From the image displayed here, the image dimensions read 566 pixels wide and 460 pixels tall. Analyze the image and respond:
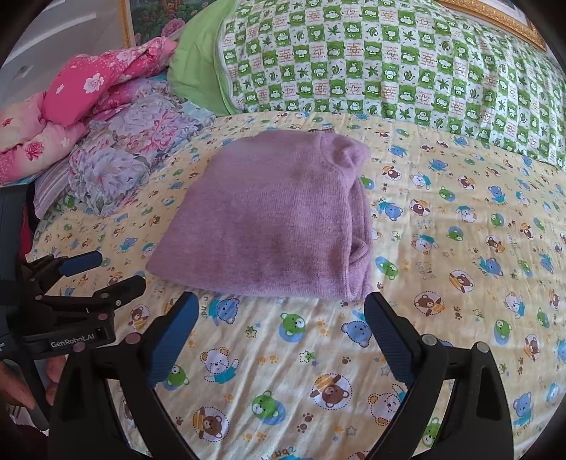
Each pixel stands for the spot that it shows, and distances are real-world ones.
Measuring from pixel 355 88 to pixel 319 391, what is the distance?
524mm

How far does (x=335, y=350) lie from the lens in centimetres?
15.7

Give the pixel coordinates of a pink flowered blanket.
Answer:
[85, 88]

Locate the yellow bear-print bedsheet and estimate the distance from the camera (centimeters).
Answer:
[442,265], 18.8 centimeters

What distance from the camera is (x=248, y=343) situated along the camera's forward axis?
0.554 ft

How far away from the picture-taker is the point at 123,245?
0.975 feet

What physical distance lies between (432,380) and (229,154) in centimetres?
32.5

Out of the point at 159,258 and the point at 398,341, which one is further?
the point at 159,258

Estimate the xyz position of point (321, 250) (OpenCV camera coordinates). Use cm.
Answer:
(3.1, 1.3, 16.6)

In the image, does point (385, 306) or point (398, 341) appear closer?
point (398, 341)

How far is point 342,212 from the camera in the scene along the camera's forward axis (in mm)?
178

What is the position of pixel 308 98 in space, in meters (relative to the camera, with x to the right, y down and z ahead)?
(0.068, -0.328, 0.458)

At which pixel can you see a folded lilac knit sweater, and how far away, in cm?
(272, 219), 18.6 cm

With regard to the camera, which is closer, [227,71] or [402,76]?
[402,76]

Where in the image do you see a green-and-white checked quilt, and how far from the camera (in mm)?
(389, 64), 307 mm

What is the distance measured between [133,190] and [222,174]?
35.3cm

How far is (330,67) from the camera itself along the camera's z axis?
1.216ft

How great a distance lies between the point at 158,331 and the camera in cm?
7.2

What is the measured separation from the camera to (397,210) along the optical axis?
0.266 metres

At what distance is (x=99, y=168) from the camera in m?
0.388

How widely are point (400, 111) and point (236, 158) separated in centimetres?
37.5
